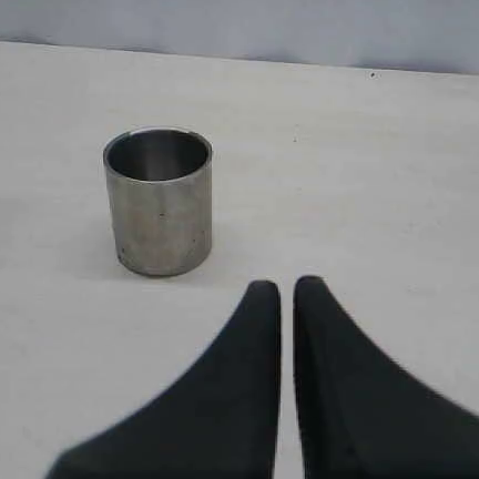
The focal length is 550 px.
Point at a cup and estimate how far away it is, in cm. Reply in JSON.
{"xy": [156, 201], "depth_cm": 33.2}
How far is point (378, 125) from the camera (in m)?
0.574
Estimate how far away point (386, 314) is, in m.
0.361
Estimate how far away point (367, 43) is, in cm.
66.3
